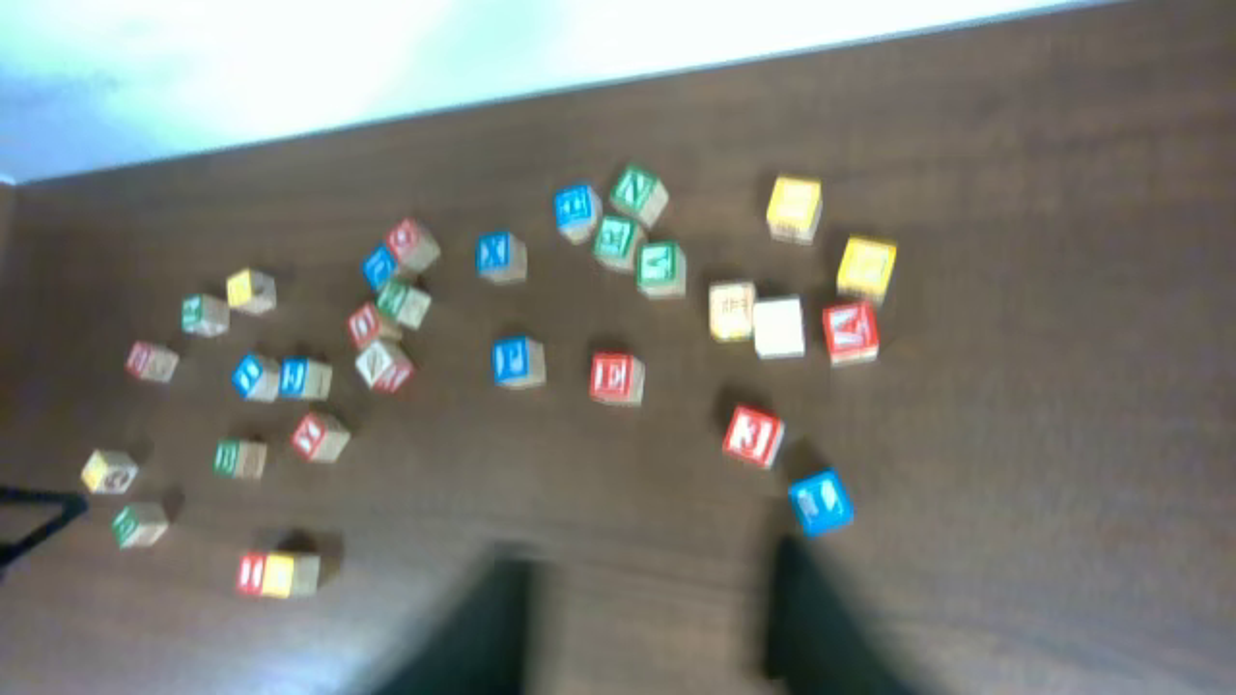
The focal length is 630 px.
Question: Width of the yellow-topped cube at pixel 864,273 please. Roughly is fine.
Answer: 3 centimeters

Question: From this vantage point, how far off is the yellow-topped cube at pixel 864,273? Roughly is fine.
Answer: 41 centimeters

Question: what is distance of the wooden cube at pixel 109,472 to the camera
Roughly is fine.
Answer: 63 centimeters

